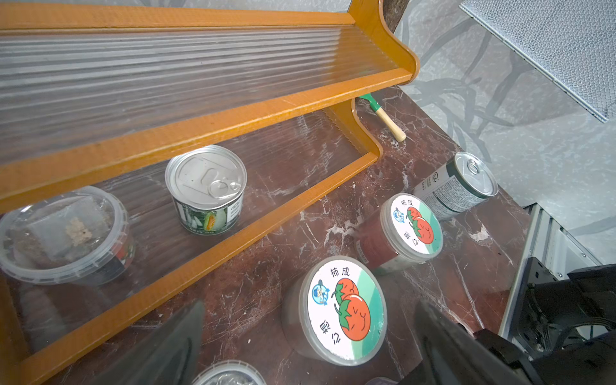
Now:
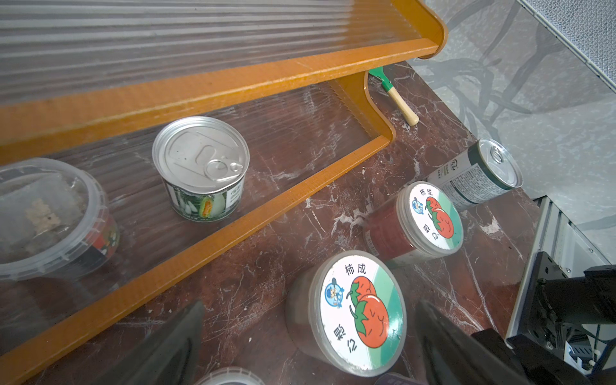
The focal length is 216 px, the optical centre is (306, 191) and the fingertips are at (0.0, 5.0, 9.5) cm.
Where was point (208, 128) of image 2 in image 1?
[212, 153]
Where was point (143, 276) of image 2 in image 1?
[155, 284]
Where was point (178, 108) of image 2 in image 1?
[188, 144]
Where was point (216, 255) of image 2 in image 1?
[219, 264]
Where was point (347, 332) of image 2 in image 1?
[331, 326]
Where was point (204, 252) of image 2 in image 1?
[208, 261]
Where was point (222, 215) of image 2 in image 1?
[224, 228]
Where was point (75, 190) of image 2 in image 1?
[104, 209]
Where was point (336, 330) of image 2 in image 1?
[322, 325]
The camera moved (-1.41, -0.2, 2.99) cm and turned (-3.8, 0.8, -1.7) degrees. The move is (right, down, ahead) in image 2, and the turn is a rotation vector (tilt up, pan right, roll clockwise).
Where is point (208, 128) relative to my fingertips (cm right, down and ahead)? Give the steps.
Same point in image 1: (212, 153)
Lens distortion: small
Without the rotation = (212, 153) rotated by (3.8, -0.8, 1.7) degrees = (208, 135)
Parallax in y = 135 − 128 = 7 px, too small to triangulate
Depth by eye ≈ 19.9 cm
Right of the camera ≈ -9.0 cm
Down from the camera ≈ -5.5 cm
Offset = (right, down, depth) − fingertips = (-9.0, -5.5, 19.9) − (0.0, 5.0, 9.5) = (-9.0, -10.5, 10.4) cm
Between the fingers? no
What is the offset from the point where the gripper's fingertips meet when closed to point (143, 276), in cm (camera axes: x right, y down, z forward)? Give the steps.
Same point in image 1: (155, 284)
Lens distortion: small, but non-square pixels can throw off triangulation
Depth by eye ≈ 18.0 cm
Right of the camera ≈ -13.6 cm
Down from the camera ≈ 6.7 cm
Offset = (right, down, depth) − fingertips = (-13.6, 6.7, 18.0) − (0.0, 5.0, 9.5) = (-13.6, 1.7, 8.5) cm
Between the fingers? no
